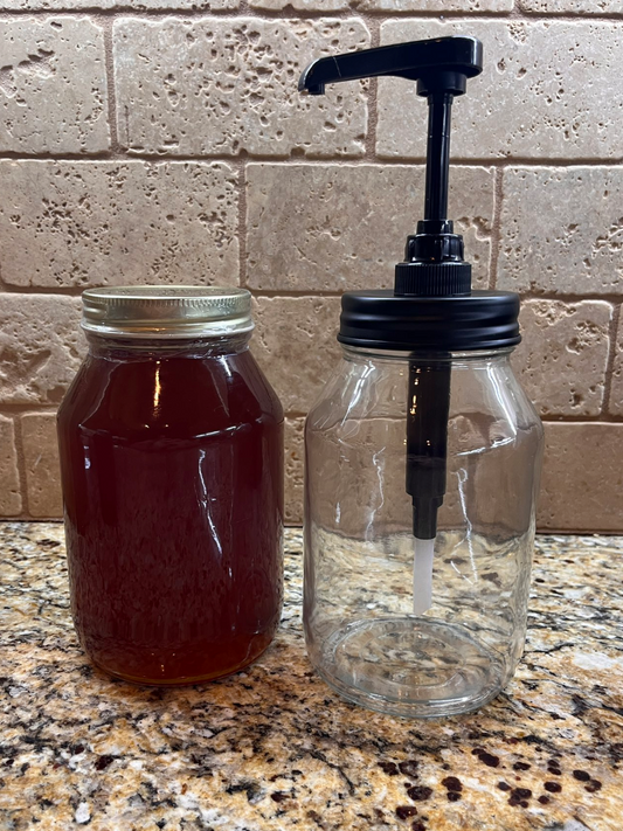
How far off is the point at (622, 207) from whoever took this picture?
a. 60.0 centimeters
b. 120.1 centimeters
a

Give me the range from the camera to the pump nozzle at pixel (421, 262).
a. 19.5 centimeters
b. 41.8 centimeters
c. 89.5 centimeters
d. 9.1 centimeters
b

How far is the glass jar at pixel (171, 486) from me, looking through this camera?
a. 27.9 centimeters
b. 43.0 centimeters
b

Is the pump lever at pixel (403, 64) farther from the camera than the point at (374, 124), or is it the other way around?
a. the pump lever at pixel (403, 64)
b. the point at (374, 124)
b

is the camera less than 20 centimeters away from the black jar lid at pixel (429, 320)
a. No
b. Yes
a

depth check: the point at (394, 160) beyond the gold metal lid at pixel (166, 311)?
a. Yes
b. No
a

